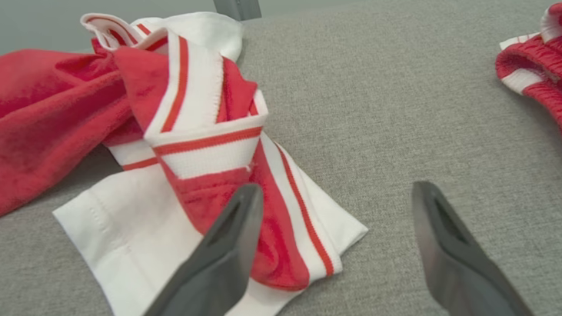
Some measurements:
Q: I need the depth offset of the point at [468, 93] relative to the point at [547, 91], please. No need to be exact.
A: The point at [468, 93] is more remote from the camera than the point at [547, 91] by 4 cm.
Q: how far the point at [507, 221] from the point at [428, 41]
No need to be exact.
A: The point at [507, 221] and the point at [428, 41] are 17 cm apart.
Q: Estimate the camera's range to the point at [428, 41]. No need to be exact.
A: Along the camera's viewing axis, the point at [428, 41] is 28 cm out.
Q: Check which of the point at [6, 214] and the point at [117, 267] is farther from the camera.
A: Looking at the point at [6, 214] and the point at [117, 267], the one further back is the point at [6, 214].
Q: Estimate depth: the point at [48, 224]. No need to be exact.
A: The estimated depth of the point at [48, 224] from the camera is 20 cm.
